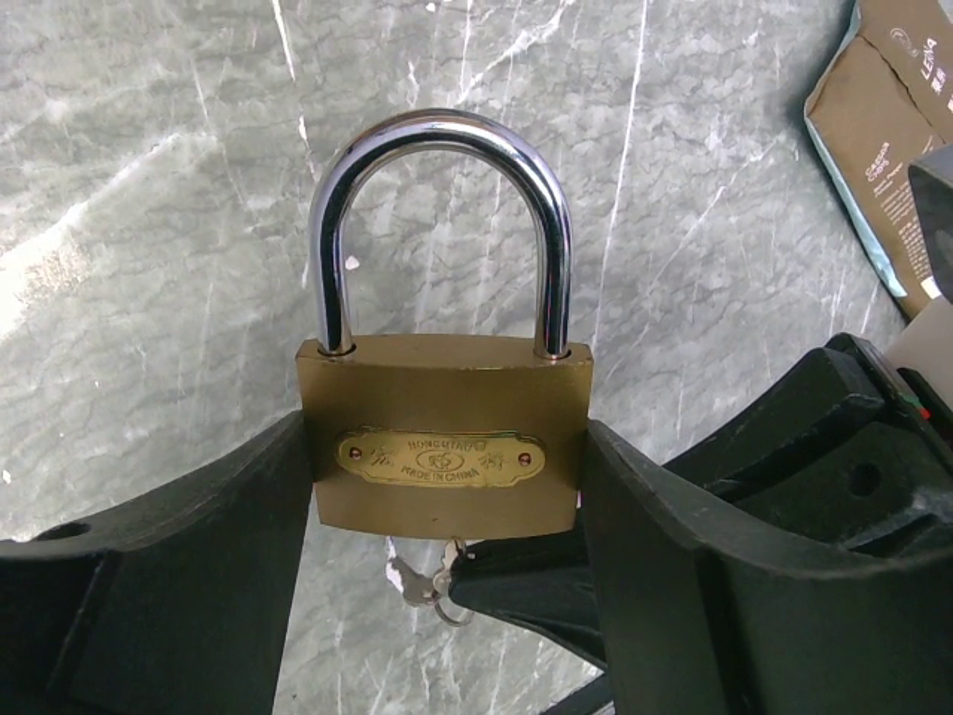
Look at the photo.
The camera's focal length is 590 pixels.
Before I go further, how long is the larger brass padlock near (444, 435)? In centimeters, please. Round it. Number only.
10
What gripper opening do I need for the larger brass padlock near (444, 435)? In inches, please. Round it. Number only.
2
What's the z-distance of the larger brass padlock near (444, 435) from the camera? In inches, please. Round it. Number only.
5
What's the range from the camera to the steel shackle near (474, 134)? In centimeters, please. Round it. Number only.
12
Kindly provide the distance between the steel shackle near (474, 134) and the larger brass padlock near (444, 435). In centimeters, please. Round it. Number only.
7
